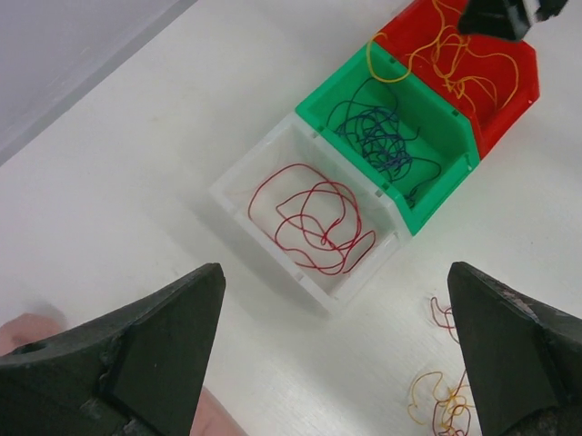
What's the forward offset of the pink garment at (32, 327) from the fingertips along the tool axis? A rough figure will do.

0.08 m more.

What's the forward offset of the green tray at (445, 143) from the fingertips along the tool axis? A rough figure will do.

0.27 m more.

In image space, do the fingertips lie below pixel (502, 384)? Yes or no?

No.

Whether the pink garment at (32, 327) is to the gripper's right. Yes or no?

no

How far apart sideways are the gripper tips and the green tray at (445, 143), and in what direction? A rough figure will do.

Best guess: 0.12 m to the right.

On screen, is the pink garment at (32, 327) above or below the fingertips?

The pink garment at (32, 327) appears below the fingertips in the picture.

